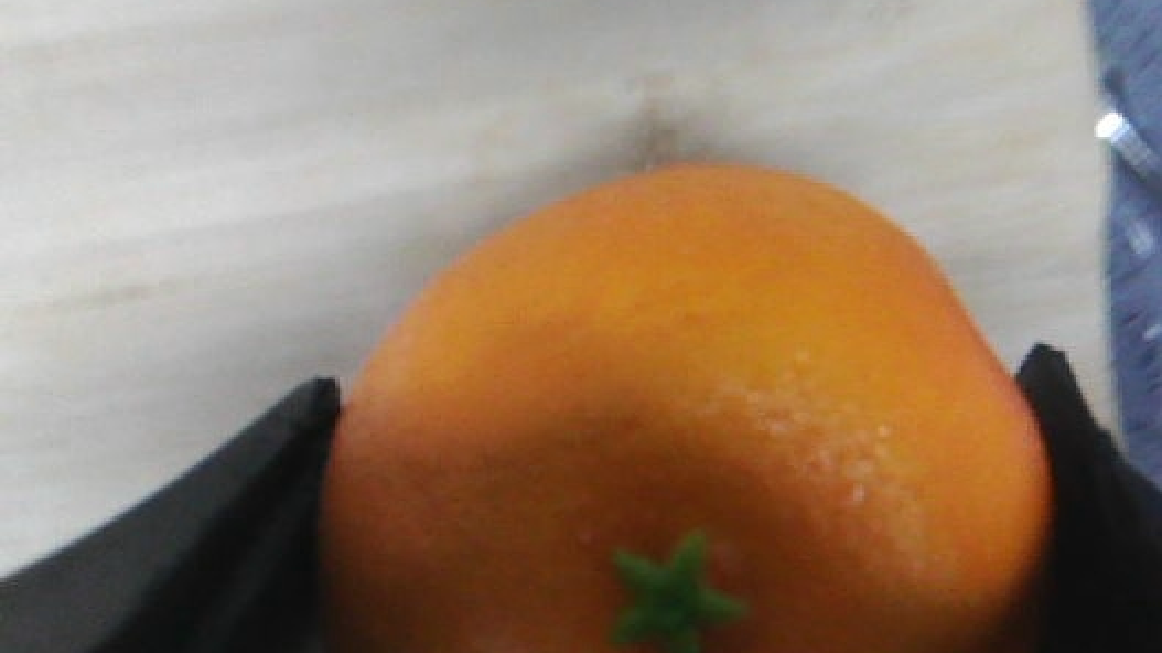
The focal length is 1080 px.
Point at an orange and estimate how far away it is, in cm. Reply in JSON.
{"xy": [708, 365], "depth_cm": 8.7}
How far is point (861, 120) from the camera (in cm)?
17.1
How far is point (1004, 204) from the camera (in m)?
0.17
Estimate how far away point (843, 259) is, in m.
0.10
